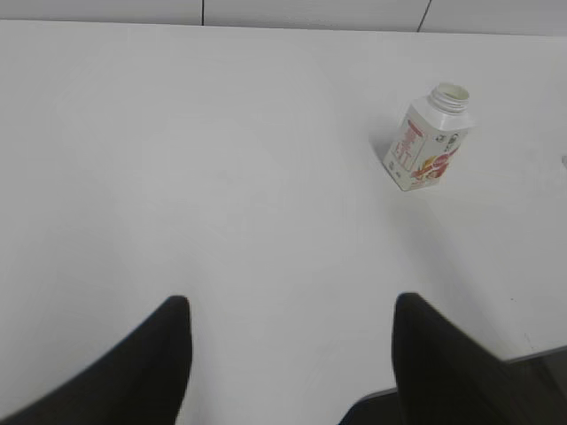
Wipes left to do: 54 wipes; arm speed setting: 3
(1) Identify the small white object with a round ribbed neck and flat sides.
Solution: It is a small white bottle.
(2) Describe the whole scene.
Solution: A mostly empty white tabletop is seen from above, with a small white bottle with red and yellow printing standing towards the upper right. Two dark, blurry gripper fingers reach in from the bottom of the view.
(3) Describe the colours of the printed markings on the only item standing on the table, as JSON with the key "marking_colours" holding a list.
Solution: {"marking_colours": ["red", "orange", "yellow"]}
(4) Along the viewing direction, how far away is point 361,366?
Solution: 33.1 cm
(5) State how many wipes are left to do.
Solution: 54 wipes
